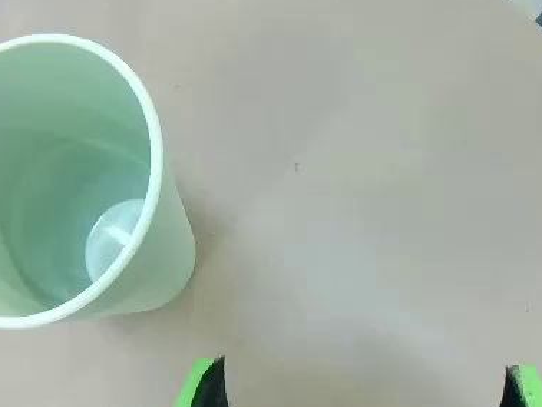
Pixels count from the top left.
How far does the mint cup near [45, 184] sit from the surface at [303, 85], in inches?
6.5 in
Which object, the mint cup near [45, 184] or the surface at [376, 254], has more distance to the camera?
the surface at [376, 254]
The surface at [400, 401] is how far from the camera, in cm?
27.0 cm
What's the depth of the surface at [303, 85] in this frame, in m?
0.313 m
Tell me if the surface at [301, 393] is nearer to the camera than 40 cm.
yep
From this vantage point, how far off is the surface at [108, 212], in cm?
29.0 cm
